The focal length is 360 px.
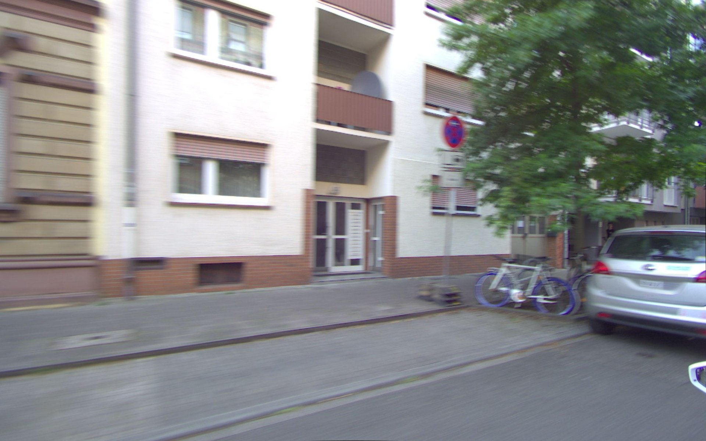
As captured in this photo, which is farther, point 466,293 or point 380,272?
point 380,272

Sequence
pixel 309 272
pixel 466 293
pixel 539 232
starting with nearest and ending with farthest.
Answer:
pixel 466 293
pixel 309 272
pixel 539 232

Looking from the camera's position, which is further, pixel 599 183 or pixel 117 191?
pixel 599 183

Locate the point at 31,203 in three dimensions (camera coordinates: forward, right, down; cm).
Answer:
(595, -533, -32)

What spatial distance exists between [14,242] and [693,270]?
9668 mm

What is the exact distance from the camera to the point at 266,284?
7956 millimetres

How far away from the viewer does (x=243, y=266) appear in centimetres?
769

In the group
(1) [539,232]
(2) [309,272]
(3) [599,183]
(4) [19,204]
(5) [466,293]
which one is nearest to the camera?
(4) [19,204]

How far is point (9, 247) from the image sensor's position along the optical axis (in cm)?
580

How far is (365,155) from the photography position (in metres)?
10.7

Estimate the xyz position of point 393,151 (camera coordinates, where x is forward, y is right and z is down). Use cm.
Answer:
(968, 101, -185)

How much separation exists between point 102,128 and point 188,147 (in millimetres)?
1419

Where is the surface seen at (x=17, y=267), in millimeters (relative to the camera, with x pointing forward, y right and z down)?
(5812, -5427, 683)

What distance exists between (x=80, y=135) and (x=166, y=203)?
1707 millimetres

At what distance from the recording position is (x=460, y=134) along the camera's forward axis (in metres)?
6.80

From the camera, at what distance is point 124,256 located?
6582 millimetres

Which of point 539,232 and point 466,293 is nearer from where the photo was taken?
point 466,293

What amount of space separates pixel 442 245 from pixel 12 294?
9365mm

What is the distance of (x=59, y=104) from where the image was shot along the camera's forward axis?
20.1ft

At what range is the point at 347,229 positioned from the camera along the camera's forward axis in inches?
415

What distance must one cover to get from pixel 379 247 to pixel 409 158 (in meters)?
2.54

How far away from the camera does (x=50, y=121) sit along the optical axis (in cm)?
603

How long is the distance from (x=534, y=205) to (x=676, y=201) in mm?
20339
